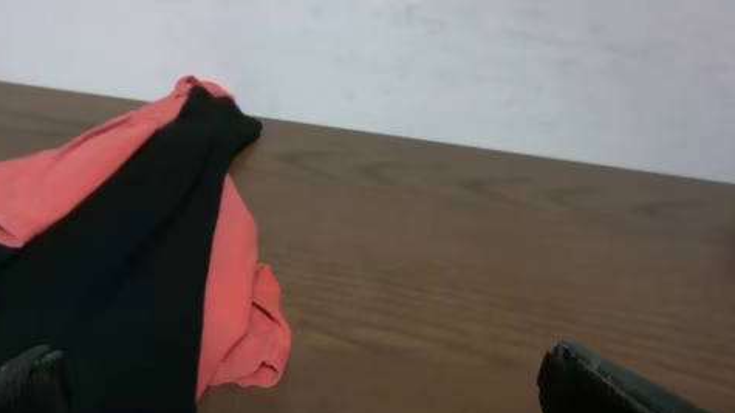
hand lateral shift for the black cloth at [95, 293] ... left by 4.9 inches
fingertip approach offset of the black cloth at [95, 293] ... 6.6 inches
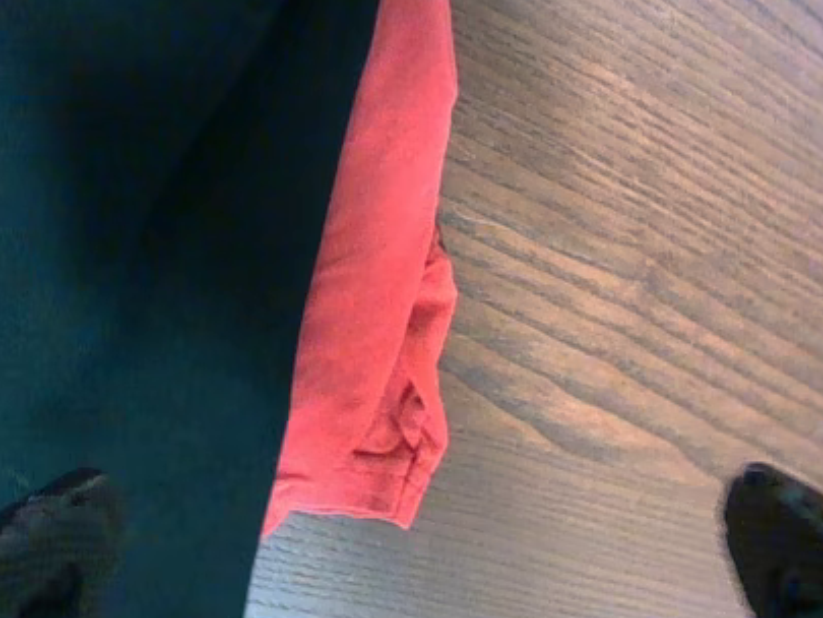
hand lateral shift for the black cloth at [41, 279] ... left by 3.7 inches
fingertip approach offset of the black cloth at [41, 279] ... 2.9 inches
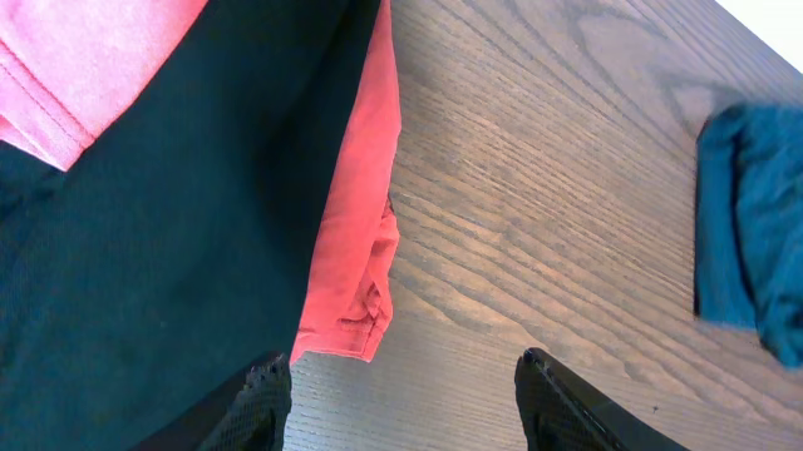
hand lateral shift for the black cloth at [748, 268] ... right by 12.4 inches
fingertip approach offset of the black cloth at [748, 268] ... 9.7 inches
